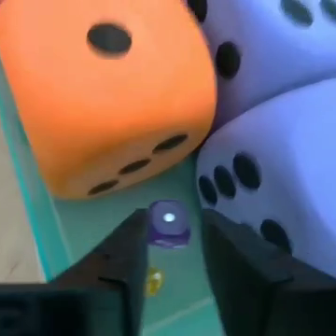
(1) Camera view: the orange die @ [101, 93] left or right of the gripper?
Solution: My answer: left.
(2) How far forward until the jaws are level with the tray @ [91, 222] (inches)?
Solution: Close to 2.0 inches.
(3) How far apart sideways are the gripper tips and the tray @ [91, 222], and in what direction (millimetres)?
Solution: Probably 40 millimetres to the left.
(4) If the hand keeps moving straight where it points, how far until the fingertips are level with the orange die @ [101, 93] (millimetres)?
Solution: Roughly 14 millimetres.
